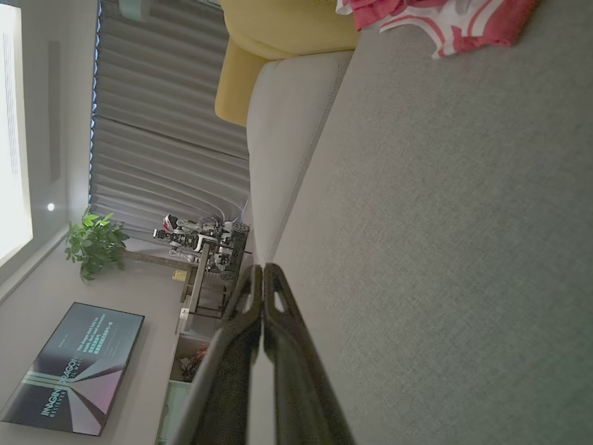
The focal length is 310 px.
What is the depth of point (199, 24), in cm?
342.9
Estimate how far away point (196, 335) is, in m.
2.799
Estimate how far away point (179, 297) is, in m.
3.661
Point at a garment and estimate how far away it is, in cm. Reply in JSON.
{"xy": [465, 25], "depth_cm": 18.4}
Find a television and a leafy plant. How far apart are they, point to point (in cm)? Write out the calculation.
Television: at (62, 399), depth ≈ 228.2 cm
Leafy plant: at (97, 237), depth ≈ 357.5 cm
Difference across the image ≈ 123.3 cm
Depth difference = 357.5 - 228.2 = 129.3 cm
Distance = √(difference across the image² + depth difference²) = √(123.3² + 129.3²) = 178.7 cm
